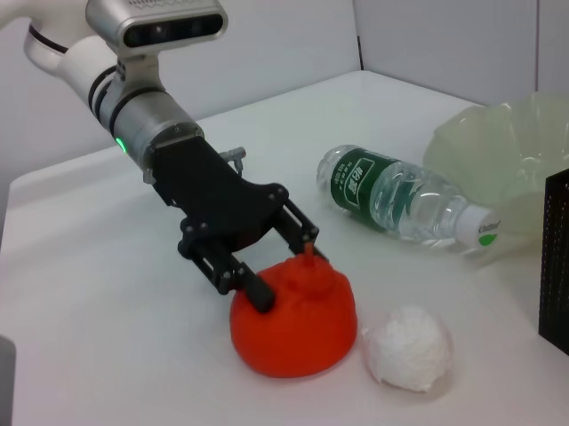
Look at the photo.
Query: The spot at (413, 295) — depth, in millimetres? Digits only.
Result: 401
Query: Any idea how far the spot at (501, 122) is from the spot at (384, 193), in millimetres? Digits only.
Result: 183
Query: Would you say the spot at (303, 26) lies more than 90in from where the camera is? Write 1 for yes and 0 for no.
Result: 0
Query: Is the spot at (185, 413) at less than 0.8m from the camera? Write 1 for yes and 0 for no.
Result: 1
